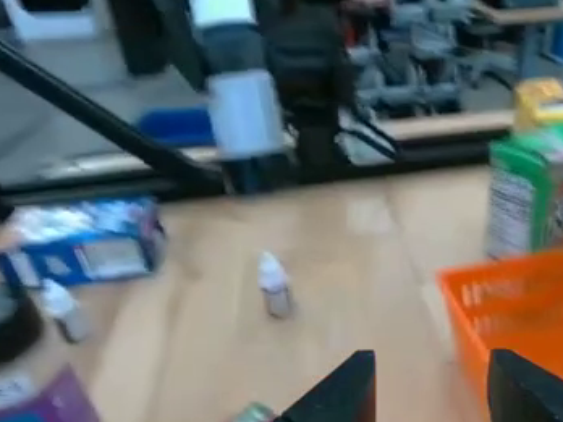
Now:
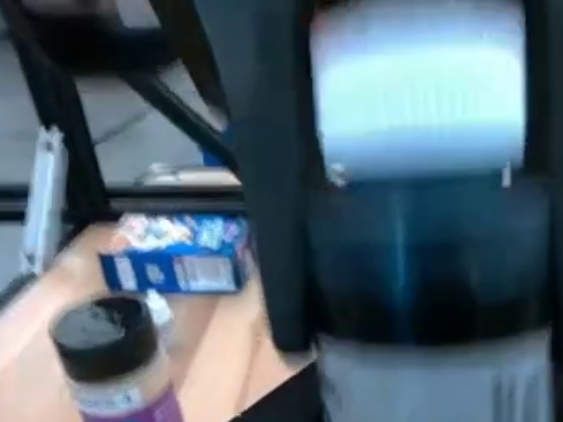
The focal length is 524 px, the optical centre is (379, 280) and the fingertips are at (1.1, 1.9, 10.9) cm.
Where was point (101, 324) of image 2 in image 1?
out of view
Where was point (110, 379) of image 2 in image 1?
out of view
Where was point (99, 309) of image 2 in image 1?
out of view
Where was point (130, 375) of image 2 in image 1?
[14, 362]
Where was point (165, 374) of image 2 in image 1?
[60, 357]
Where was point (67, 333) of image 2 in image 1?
out of view
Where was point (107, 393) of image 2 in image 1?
out of view
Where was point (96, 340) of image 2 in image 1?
out of view
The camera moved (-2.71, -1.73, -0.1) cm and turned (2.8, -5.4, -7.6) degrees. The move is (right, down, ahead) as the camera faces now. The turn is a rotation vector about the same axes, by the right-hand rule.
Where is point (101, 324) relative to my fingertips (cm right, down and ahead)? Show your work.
Match in image 1: out of view, so can't triangulate
Depth by eye ≈ 24.5 cm
Right of the camera = (x − centre x) × depth / focal length = (101 − 379) × 24.5 / 524 = -13.0 cm
Down from the camera = (y − centre y) × depth / focal length = (324 − 280) × 24.5 / 524 = 2.1 cm
From the fingertips = (right, down, depth) − fingertips = (-13.0, 2.1, 24.5) − (1.1, 1.9, 10.9) = (-14.1, 0.2, 13.6) cm
Between the fingers? no
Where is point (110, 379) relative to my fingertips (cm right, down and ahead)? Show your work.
Match in image 1: out of view, so can't triangulate
Depth by eye ≈ 24.1 cm
Right of the camera = (x − centre x) × depth / focal length = (110 − 379) × 24.1 / 524 = -12.4 cm
Down from the camera = (y − centre y) × depth / focal length = (379 − 280) × 24.1 / 524 = 4.6 cm
From the fingertips = (right, down, depth) − fingertips = (-12.4, 4.6, 24.1) − (1.1, 1.9, 10.9) = (-13.5, 2.7, 13.2) cm
Between the fingers? no
